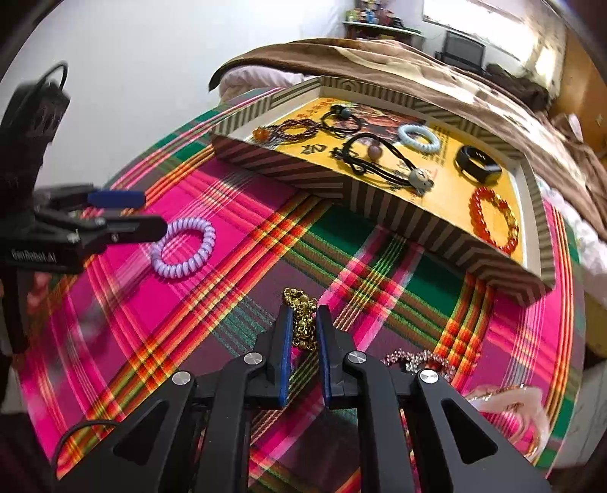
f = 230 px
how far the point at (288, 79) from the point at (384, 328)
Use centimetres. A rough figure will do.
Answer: 63 cm
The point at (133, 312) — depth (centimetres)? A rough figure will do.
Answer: 13 cm
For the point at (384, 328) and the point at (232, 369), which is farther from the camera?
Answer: the point at (384, 328)
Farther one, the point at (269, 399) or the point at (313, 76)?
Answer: the point at (313, 76)
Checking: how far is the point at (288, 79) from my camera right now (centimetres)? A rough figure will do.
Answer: 49 cm
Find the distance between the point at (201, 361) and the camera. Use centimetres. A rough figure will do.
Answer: 12 cm
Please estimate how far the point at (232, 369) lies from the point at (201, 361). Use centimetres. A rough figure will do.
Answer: 6 cm
